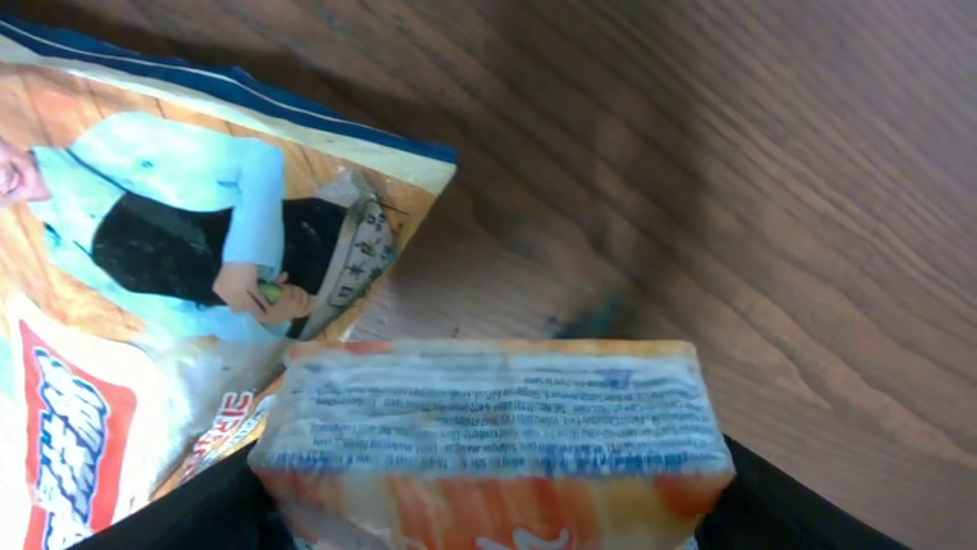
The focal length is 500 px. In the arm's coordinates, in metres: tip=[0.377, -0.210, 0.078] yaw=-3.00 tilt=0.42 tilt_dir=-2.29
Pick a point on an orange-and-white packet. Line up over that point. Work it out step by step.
Orange-and-white packet: pixel (489, 420)
Going straight down, the gripper lands at: (487, 451)
Offset right in the picture ≈ -0.006 m
Offset up in the picture ≈ 0.015 m
Picture right, in the arm's axes = (cos(yaw), sin(yaw)) = (cos(-3.00), sin(-3.00)) = (-0.990, -0.141)
Picture up, in the arm's axes = (-sin(yaw), cos(yaw)) = (0.141, -0.990)
Move = offset right * picture right + offset up * picture up = -0.006 * (-0.990, -0.141) + 0.015 * (0.141, -0.990) = (0.008, -0.014) m
New position = tip + move = (0.377, -0.210) + (0.008, -0.014) = (0.385, -0.224) m
Distance to move = sqrt(0.008^2 + (-0.014)^2) = 0.016 m
Lined up already (within 0.02 m)? 0.016 < 0.02, so yes
